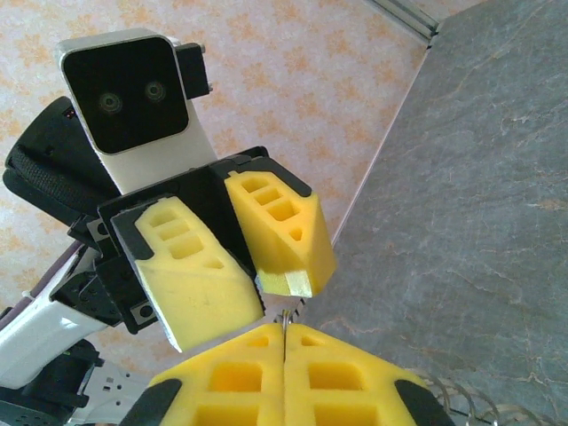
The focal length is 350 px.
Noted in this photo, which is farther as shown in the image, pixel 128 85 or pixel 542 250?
pixel 542 250

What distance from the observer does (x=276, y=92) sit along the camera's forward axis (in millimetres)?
715

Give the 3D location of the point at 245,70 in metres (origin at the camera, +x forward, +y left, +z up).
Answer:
(0.691, 0.084, 0.279)

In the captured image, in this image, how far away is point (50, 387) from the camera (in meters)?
0.387

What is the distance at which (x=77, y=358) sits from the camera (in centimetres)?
42.1

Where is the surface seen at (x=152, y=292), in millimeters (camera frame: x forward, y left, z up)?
(106, 42, -25)

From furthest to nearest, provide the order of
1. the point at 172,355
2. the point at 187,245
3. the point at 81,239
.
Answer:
the point at 172,355 > the point at 81,239 > the point at 187,245

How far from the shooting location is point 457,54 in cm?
58.2

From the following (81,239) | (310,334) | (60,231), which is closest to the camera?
(310,334)

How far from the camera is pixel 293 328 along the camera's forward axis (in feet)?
0.283

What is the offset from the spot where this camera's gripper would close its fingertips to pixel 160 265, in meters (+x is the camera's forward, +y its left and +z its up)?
(0.012, 0.039, 0.018)

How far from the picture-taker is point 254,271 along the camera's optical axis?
0.531 ft

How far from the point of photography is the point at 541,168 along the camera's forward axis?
0.363 metres

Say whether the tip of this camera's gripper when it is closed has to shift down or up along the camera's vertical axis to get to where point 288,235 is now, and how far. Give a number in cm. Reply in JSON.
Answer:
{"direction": "up", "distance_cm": 2.7}

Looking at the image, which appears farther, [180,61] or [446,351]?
[446,351]

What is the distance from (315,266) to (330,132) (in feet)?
2.242

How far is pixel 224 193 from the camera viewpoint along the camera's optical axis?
0.158 metres

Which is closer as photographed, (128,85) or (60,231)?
(128,85)

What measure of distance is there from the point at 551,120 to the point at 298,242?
40.2 centimetres

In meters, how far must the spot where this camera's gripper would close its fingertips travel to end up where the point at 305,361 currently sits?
0.024

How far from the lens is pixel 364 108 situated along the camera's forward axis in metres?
0.764

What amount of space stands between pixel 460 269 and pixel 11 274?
31.69 inches

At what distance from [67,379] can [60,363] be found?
2.0 cm

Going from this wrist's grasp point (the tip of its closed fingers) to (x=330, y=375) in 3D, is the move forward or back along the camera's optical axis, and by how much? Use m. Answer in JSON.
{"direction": "back", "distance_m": 0.022}

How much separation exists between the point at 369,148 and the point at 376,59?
0.627ft

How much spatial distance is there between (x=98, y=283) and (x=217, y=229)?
13.4 cm

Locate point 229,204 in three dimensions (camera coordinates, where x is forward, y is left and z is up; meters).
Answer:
(0.157, 0.026, 0.003)
